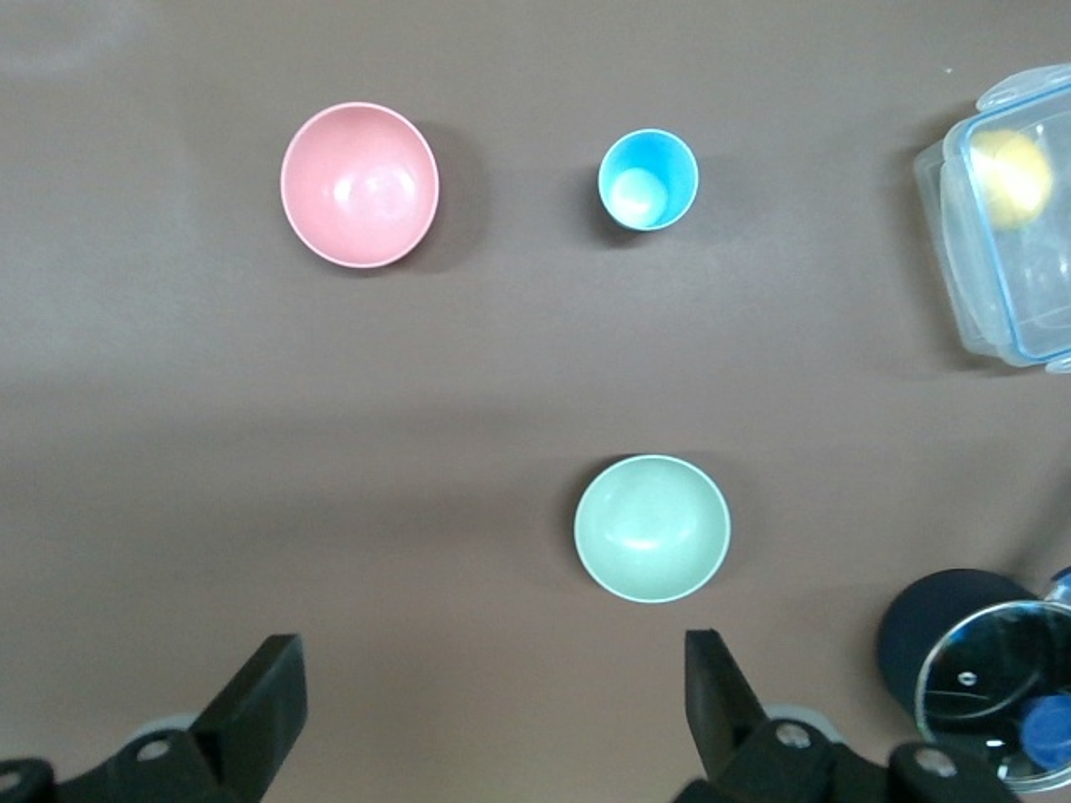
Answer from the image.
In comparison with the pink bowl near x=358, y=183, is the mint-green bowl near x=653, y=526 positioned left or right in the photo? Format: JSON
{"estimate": "right"}
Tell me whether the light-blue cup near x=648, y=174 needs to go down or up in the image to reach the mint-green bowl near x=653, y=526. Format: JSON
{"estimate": "down"}
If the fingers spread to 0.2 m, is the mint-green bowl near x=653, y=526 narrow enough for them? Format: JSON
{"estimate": true}
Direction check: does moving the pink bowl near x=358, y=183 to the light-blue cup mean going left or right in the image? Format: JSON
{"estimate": "right"}
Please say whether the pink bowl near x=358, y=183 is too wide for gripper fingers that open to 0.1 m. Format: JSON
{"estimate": true}
